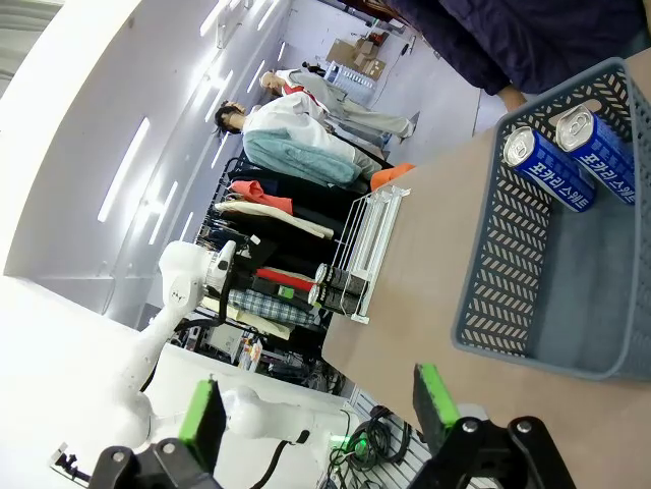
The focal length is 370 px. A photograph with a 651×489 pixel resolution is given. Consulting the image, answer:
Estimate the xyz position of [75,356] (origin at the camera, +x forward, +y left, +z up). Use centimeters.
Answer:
(147.1, 123.4, -51.3)

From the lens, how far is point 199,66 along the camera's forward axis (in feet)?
12.812

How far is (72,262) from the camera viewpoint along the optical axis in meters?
2.779

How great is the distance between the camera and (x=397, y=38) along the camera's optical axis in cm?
546.4

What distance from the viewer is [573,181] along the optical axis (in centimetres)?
36.5

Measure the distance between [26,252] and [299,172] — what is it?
2121 millimetres

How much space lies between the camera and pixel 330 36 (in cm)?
551.1

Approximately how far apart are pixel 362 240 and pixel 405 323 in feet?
1.442

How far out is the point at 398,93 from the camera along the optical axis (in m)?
4.715

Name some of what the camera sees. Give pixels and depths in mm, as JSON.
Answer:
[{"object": "basket", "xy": [506, 274], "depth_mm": 420}]

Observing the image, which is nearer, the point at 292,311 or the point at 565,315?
the point at 565,315

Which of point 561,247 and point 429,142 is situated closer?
point 561,247

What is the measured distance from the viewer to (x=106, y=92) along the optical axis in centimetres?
243.0

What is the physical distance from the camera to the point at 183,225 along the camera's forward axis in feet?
17.003

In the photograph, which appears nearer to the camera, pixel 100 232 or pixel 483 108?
pixel 483 108

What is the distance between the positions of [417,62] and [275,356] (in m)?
4.013

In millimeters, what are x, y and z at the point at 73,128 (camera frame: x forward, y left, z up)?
(2215, 1908, 928)

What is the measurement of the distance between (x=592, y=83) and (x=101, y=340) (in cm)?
212.4
